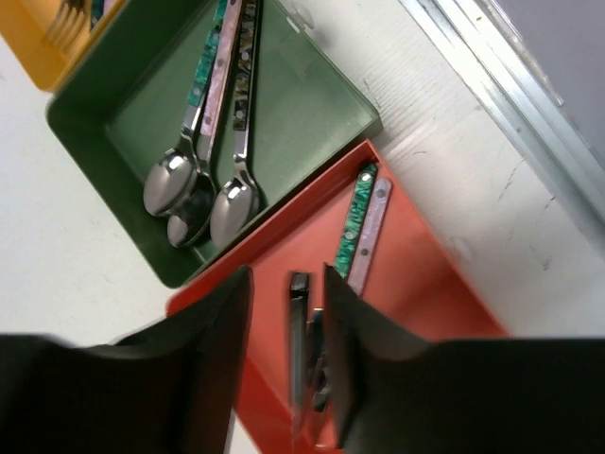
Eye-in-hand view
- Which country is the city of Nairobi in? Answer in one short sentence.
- Nairobi is in Kenya.
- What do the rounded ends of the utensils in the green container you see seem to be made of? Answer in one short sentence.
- They seem to be made of shiny metal.
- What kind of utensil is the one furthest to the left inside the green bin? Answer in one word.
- Spoon
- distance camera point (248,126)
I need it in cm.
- approximately 30.0 centimeters
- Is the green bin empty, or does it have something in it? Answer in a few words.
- It has something in it
